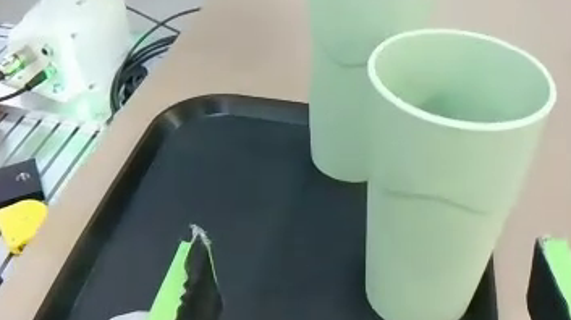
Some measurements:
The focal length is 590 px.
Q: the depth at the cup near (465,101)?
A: 31cm
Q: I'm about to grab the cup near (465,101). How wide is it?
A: 7cm
